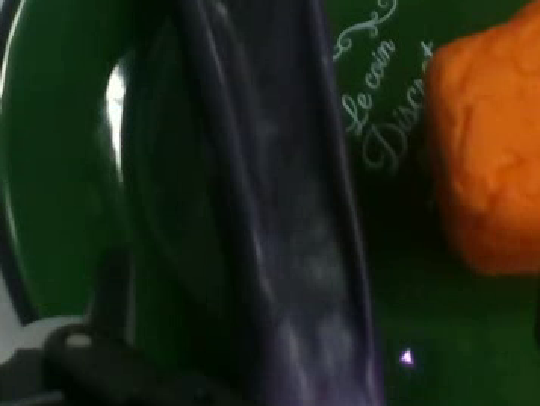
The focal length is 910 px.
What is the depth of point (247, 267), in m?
0.22
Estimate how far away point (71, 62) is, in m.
0.26
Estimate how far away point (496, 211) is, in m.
0.21
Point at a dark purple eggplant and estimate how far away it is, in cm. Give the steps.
Position in the image: (250, 18)
Edge pixels: (212, 159), (343, 134)
Size in the image = sqrt((343 - 212)**2 + (159 - 134)**2) = 133 px
Physical size ~ 3.3 cm
Distance = focal length * physical size / size in the image = 910 * 3.3 / 133 = 22.6 cm
